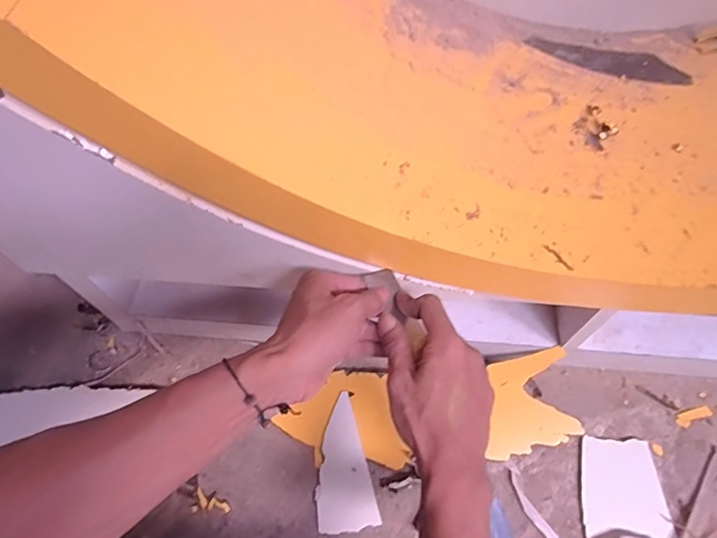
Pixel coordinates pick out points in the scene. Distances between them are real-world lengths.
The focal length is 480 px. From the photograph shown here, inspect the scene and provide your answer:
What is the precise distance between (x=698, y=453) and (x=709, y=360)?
12.1 centimetres

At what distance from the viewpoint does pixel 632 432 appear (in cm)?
62.4

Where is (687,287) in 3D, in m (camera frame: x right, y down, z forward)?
(0.281, 0.016, 0.406)

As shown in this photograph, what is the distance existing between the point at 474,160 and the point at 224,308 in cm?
38.9

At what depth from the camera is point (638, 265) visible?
0.418m

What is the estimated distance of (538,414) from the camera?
1.959 feet

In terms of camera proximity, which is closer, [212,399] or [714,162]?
[212,399]

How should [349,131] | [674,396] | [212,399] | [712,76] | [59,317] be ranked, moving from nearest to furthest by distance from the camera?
[212,399] < [349,131] < [712,76] < [674,396] < [59,317]

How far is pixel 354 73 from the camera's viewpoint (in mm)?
437

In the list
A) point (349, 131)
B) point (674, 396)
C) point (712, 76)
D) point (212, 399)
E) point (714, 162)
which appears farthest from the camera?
point (674, 396)

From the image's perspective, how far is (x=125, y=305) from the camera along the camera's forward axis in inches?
25.04

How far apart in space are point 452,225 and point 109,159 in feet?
0.888

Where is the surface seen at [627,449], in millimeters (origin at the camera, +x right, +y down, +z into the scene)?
(345, 231, 613)

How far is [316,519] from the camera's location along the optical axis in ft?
1.902

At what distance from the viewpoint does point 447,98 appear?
0.481 meters

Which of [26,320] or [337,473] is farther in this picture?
[26,320]

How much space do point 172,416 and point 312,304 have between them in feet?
0.402

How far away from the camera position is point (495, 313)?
64.0 cm

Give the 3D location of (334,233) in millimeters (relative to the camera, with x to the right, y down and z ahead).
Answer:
(-22, -33, 438)

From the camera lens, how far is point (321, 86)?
411 millimetres

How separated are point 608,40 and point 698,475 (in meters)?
0.545

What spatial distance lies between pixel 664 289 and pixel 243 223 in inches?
14.32

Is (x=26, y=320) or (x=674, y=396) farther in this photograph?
(x=26, y=320)
